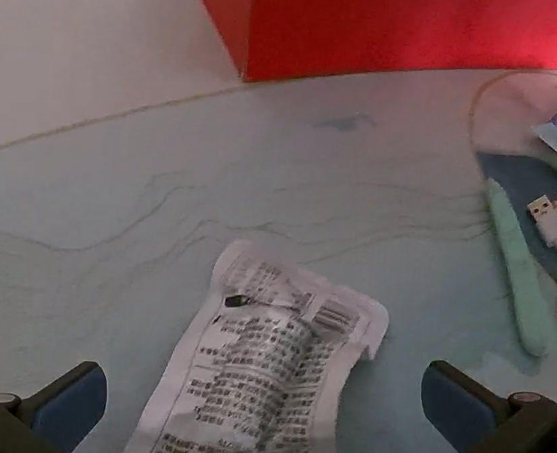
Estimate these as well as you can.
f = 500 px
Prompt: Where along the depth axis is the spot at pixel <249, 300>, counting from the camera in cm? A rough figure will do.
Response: ~18 cm

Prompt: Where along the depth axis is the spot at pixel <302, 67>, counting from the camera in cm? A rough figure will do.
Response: ~27 cm

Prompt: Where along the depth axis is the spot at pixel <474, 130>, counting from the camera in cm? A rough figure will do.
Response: ~28 cm

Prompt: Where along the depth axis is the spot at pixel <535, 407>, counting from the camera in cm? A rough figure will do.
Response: ~9 cm

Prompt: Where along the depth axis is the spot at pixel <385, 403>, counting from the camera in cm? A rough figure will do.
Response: ~17 cm

